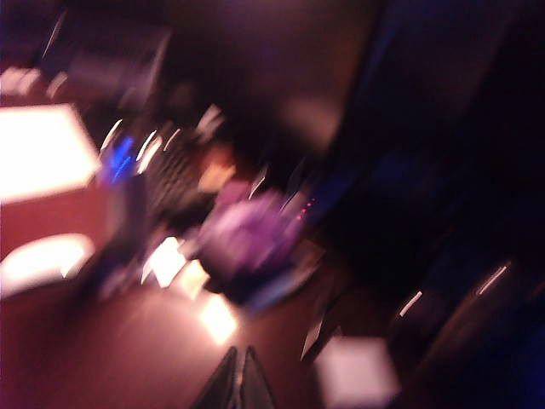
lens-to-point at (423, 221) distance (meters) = 0.77
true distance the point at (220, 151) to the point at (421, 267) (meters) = 0.50
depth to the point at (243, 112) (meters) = 0.92
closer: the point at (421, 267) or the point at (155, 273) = point at (155, 273)
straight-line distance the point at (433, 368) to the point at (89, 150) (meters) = 0.75
